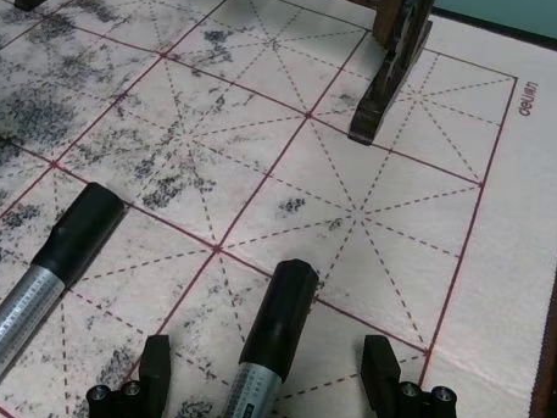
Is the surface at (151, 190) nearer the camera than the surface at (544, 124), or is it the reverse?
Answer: the surface at (151, 190)
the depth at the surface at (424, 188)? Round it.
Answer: Depth: 25cm.
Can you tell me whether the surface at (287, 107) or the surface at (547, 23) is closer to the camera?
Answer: Closer: the surface at (287, 107)
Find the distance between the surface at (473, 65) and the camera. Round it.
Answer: The surface at (473, 65) sits about 31cm away.
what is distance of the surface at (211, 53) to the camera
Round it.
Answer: I'd estimate 30cm.
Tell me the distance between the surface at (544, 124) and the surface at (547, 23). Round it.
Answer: About 11cm, straight-line.
